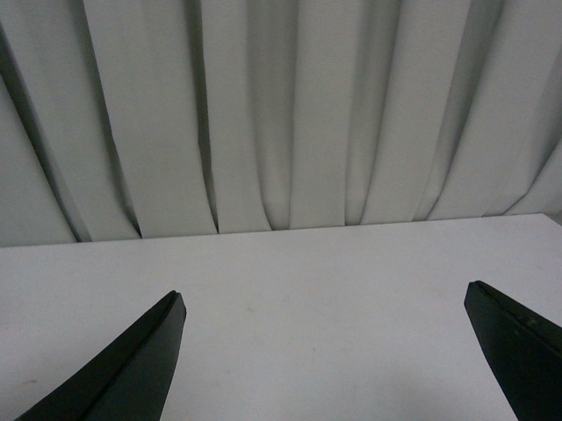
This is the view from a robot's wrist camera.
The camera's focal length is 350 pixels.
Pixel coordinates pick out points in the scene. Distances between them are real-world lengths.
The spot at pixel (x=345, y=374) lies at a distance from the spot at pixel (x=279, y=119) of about 335mm.
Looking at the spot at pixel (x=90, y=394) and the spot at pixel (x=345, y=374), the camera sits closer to the spot at pixel (x=90, y=394).
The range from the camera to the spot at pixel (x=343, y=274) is 510mm.
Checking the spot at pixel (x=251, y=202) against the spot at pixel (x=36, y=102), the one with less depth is the spot at pixel (x=36, y=102).
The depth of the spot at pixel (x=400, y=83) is 450mm.
